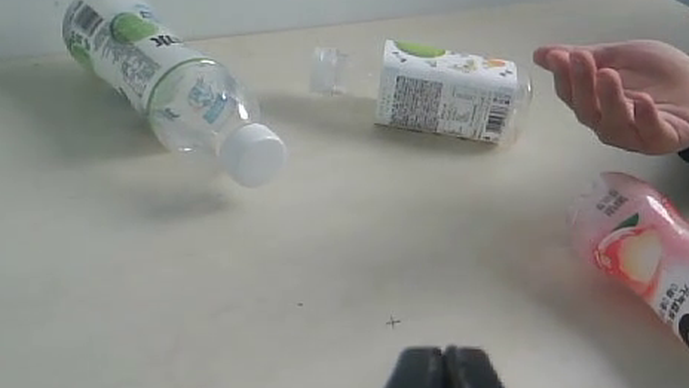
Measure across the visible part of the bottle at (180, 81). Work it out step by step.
True size ≈ 5.7 cm
Opposite edges: (147, 116), (205, 56)
Size in the image = √((205 - 147)² + (116 - 56)²) = 83 px
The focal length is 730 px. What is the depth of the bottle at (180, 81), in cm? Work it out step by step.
Distance = focal length · true size / size in the image = 730 · 5.7 / 83 = 50.1 cm
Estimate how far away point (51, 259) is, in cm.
42.6
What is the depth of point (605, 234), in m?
0.472
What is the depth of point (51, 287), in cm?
40.9
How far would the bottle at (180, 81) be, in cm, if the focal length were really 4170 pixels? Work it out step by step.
Distance = focal length · true size / size in the image = 4170 · 5.7 / 83 = 286.4 cm
